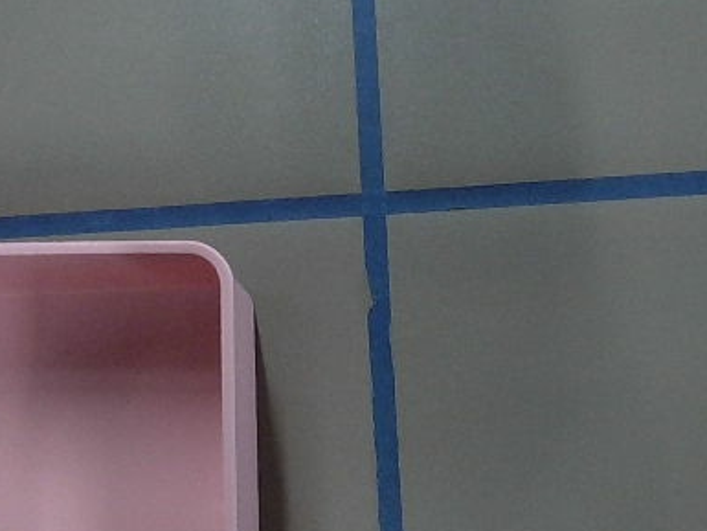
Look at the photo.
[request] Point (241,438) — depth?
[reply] 0.294 meters
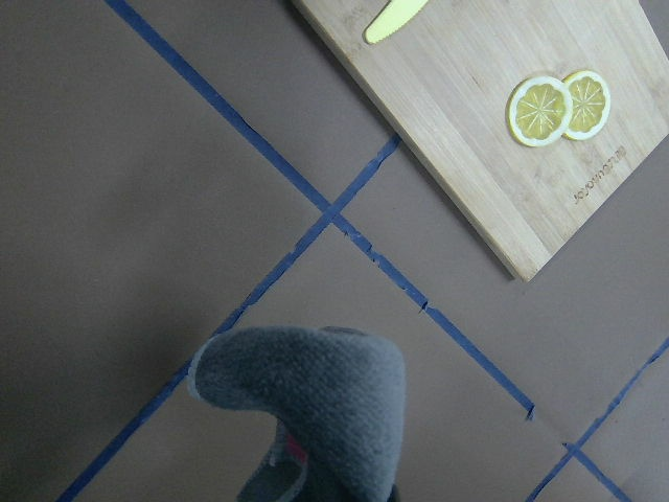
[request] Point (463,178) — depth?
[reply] 0.416 meters
